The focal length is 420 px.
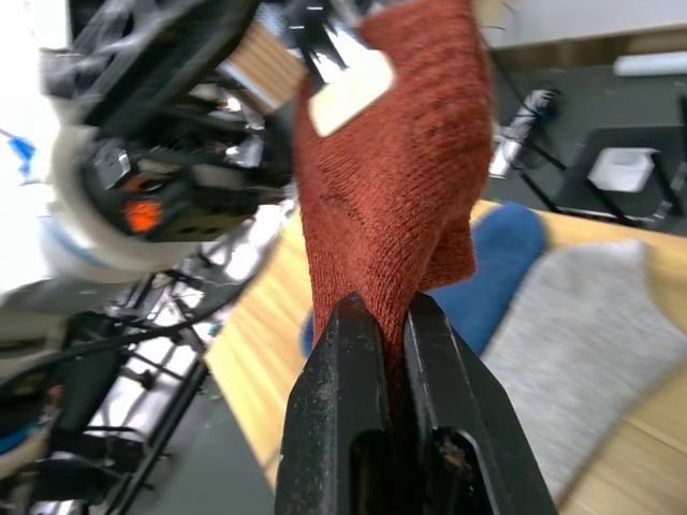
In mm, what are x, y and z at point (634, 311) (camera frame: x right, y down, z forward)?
(168, 34, 240)

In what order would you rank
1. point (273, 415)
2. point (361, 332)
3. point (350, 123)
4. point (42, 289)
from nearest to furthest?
point (361, 332) → point (350, 123) → point (42, 289) → point (273, 415)

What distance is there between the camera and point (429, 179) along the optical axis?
80 millimetres

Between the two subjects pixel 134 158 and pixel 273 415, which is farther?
pixel 273 415

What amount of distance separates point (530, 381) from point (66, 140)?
266 mm

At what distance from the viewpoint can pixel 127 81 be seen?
4.52 inches

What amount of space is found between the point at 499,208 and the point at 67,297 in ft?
0.974

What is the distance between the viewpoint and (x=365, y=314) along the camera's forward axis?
7.6 centimetres

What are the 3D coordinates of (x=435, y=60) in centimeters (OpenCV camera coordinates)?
(1.8, -3.9, 8.5)

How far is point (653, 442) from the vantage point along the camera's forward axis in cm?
20.9

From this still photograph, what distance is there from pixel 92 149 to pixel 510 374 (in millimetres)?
256

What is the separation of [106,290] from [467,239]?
165 mm

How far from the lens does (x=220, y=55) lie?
11.1cm

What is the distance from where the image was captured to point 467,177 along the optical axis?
0.081m

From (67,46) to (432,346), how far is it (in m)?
0.135

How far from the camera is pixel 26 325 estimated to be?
196 mm

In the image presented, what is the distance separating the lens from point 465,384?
6.4 cm

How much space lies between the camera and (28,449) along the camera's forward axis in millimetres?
248

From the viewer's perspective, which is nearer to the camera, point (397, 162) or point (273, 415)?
point (397, 162)

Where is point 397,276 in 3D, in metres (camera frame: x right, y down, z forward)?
(0.010, 0.004, 0.079)

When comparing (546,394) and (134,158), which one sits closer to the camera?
(134,158)

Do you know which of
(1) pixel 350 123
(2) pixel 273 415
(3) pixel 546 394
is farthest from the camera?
(2) pixel 273 415

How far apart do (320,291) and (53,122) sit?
0.095 metres
